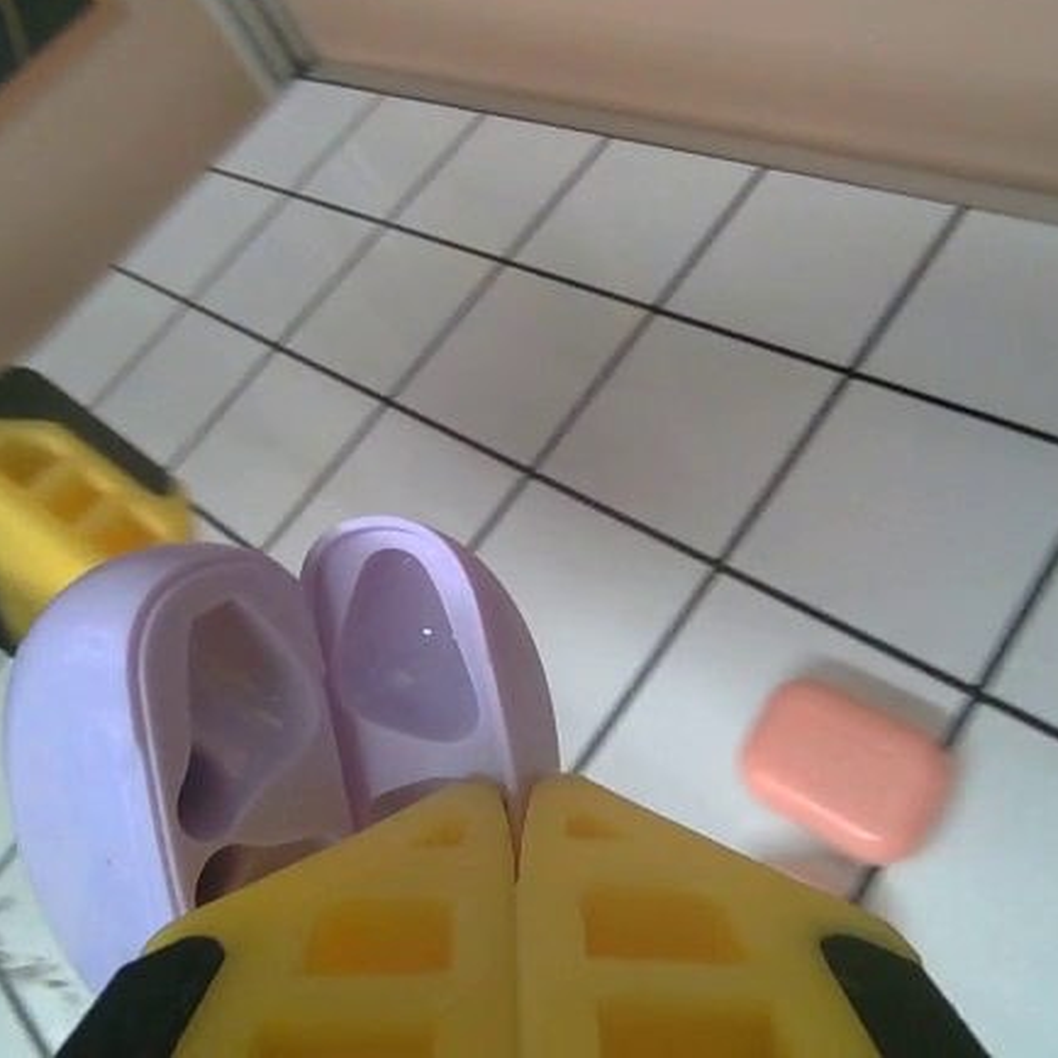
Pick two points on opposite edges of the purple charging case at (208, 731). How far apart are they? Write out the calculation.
Real size ≈ 5.0 cm
Edges: (12, 812), (516, 607)
Apparent size = √((516 − 12)² + (812 − 607)²) = 544 px
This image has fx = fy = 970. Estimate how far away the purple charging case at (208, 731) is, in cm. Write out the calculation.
Distance = focal length × real size / apparent size = 970 × 5.0 / 544 = 8.9 cm
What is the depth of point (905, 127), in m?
0.448
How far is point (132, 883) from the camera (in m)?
0.079
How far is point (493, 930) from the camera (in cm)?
6.4
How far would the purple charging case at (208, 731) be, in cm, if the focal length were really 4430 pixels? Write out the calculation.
Distance = focal length × real size / apparent size = 4430 × 5.0 / 544 = 40.7 cm
